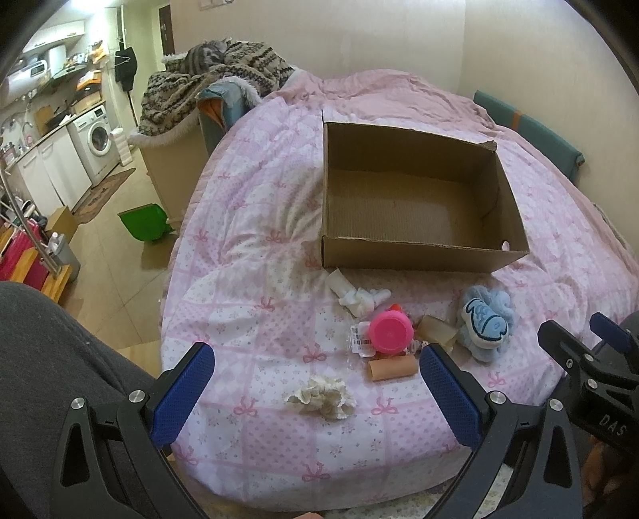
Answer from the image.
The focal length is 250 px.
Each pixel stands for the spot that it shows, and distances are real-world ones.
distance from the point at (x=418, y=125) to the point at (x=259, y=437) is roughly 44 in
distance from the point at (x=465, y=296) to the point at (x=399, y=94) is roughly 56 in
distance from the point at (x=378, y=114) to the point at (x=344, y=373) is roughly 43 in
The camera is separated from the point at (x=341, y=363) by 10 in.
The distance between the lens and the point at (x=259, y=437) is 7 in.
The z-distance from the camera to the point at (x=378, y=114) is 36 in.
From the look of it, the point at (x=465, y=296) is 11 in from the camera.
